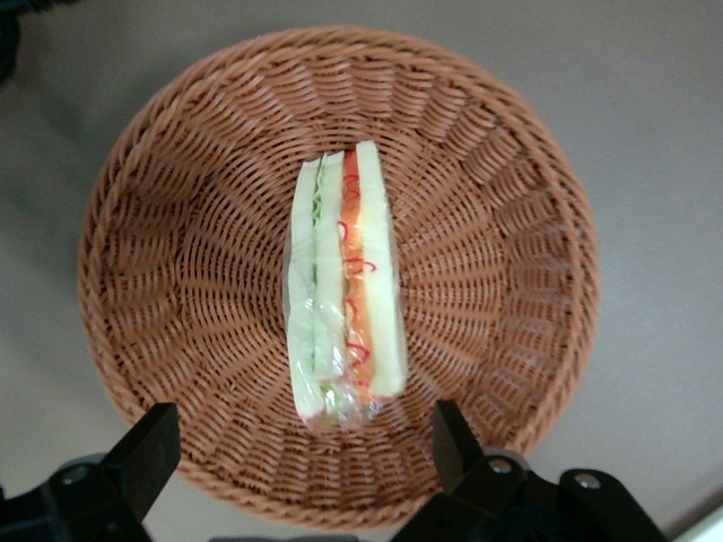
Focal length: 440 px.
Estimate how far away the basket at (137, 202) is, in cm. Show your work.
Real span ≈ 29.2 cm
Opposite edges: (111, 397), (557, 149)
Span in pixels = √((557 − 111)² + (397 − 149)²) = 510 px
Distance = focal length × real span / span in pixels = 440 × 29.2 / 510 = 25.2 cm
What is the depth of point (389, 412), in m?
0.30
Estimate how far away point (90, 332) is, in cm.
25.6
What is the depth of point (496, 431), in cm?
27.2
